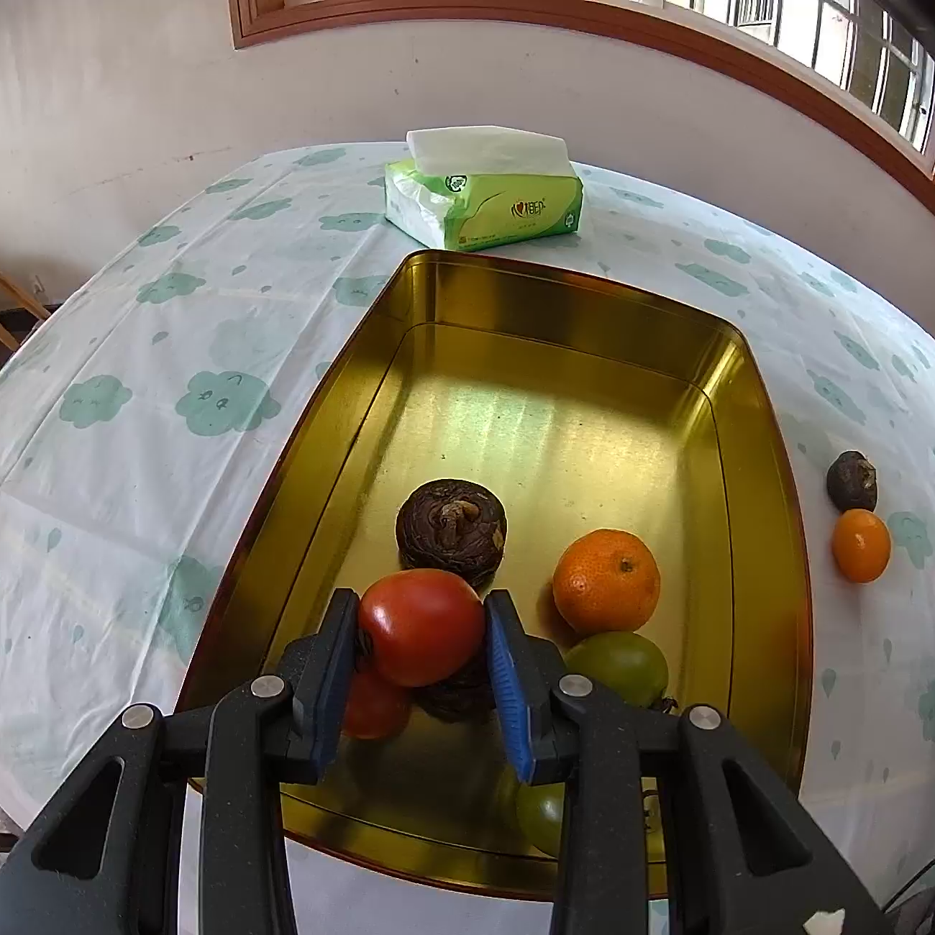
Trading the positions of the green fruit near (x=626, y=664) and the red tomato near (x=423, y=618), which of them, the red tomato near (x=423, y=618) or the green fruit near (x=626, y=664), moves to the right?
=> The red tomato.
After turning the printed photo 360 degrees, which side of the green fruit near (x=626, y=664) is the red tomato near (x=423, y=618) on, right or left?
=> Left.
